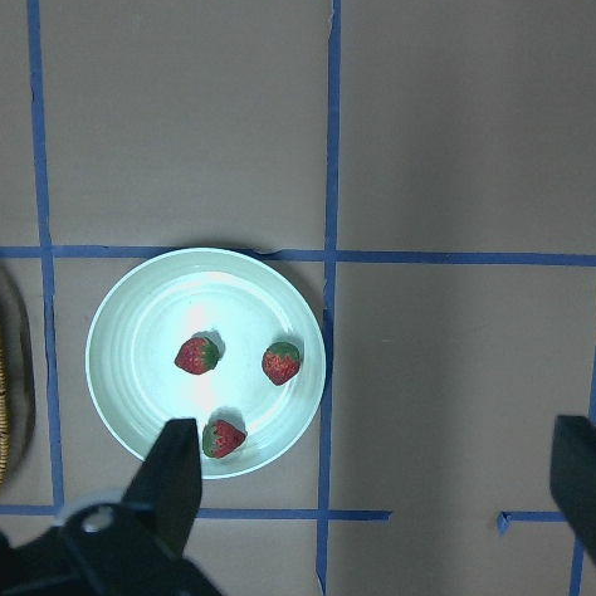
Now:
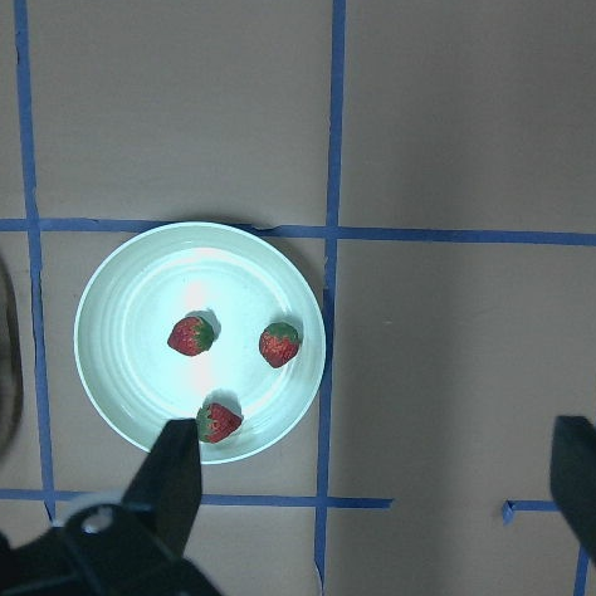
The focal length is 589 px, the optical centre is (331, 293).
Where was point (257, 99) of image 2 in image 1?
[258, 132]
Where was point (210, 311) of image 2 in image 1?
[215, 331]
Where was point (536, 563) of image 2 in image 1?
[531, 573]
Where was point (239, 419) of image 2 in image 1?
[243, 435]
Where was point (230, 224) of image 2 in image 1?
[234, 249]
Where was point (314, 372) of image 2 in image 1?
[315, 389]
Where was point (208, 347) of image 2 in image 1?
[213, 366]
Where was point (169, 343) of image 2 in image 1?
[176, 363]
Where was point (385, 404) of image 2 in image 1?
[383, 419]
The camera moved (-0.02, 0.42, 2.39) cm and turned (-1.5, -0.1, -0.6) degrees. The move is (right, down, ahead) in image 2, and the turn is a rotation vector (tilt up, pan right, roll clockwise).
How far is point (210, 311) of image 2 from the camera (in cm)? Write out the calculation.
Match in image 1: (215, 331)
Lens distortion: small
Without the rotation = (215, 331) rotated by (1.5, 0.1, 0.6) degrees = (216, 314)
Parallax in x = 216 − 210 = 6 px, too small to triangulate
Depth ≈ 47.6 cm
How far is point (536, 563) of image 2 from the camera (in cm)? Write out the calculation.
Match in image 1: (531, 573)
Lens distortion: small
Without the rotation = (531, 573) rotated by (1.5, 0.1, 0.6) degrees = (527, 557)
Parallax in x = 527 − 536 = -9 px, too small to triangulate
Depth ≈ 53.2 cm
